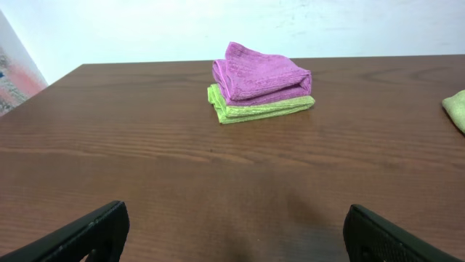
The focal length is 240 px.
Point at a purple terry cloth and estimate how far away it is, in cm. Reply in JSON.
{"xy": [260, 78], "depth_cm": 36.9}
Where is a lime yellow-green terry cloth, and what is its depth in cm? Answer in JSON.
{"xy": [233, 113], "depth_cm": 37.0}
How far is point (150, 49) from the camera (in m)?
0.644
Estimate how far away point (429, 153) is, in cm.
30.1
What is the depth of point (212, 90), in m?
0.438
